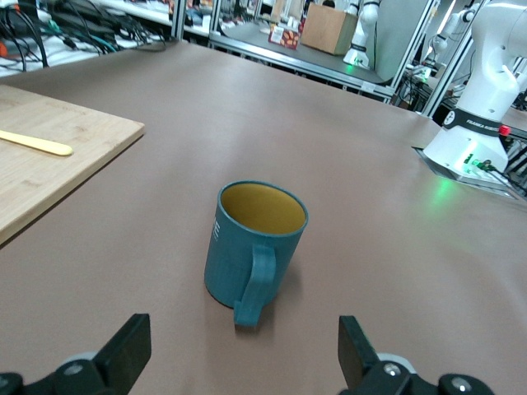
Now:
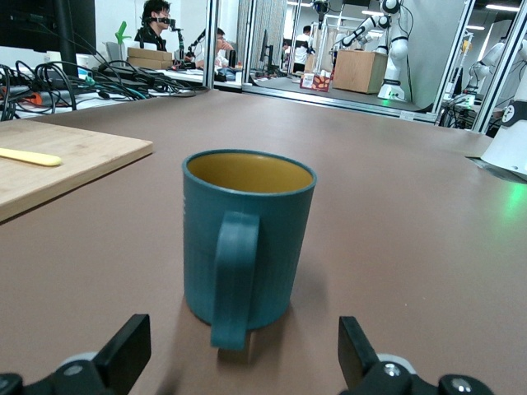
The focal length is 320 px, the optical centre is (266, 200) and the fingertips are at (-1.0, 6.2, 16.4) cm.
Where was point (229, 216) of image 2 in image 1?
[256, 248]
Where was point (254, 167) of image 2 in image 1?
[266, 200]
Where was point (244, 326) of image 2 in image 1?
[259, 312]
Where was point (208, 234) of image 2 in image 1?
[238, 255]
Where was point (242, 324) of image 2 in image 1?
[258, 312]
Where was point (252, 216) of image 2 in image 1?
[270, 247]
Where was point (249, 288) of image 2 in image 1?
[266, 292]
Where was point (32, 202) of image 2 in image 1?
[60, 195]
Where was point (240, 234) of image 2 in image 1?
[265, 262]
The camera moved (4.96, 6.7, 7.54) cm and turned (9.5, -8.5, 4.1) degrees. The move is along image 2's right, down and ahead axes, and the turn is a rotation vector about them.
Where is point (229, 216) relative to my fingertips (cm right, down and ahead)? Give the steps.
Same point in image 1: (256, 248)
Lens distortion: small
Without the rotation = (256, 248) rotated by (-9.5, 8.5, -4.1) degrees = (310, 304)
Disparity in y = 304 − 216 = 88 px
Pixels from centre = 304 − 200 = 104 px
Depth = (focal length × move down − pixels from centre × move ahead) / disparity = (320 × 6.7 − 104 × 7.54) / 88 = (2144 − 784.16) / 88 = 1359.84 / 88 = 15.5 cm
Right of the camera = (x − centre x) × depth / focal length = (229 − 266) × 15.5 / 320 = -1.8 cm
Down from the camera = (y − centre y) × depth / focal length = (216 − 200) × 15.5 / 320 = 0.8 cm
From the fingertips = (right, down, depth) − fingertips = (-1.8, 0.8, 15.5) − (-1.0, 6.2, 16.4) = (-0.8, -5.4, -0.9) cm
Between the fingers? no
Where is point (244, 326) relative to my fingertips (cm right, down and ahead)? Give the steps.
Same point in image 1: (259, 312)
Lens distortion: small
Without the rotation = (259, 312) rotated by (-9.5, 8.5, -4.1) degrees = (319, 376)
Disparity in x = 319 − 244 = 75 px
Pixels from centre = 319 − 266 = 53 px
Depth = (focal length × move right − pixels from centre × move ahead) / disparity = (320 × 4.96 − 53 × 7.54) / 75 = (1587.2 − 399.62) / 75 = 1187.58 / 75 = 15.8 cm
Right of the camera = (x − centre x) × depth / focal length = (244 − 266) × 15.8 / 320 = -1.1 cm
Down from the camera = (y − centre y) × depth / focal length = (326 − 200) × 15.8 / 320 = 6.2 cm
From the fingertips = (right, down, depth) − fingertips = (-1.1, 6.2, 15.8) − (-1.0, 6.2, 16.4) = (-0.1, 0.0, -0.6) cm
Between the fingers? yes
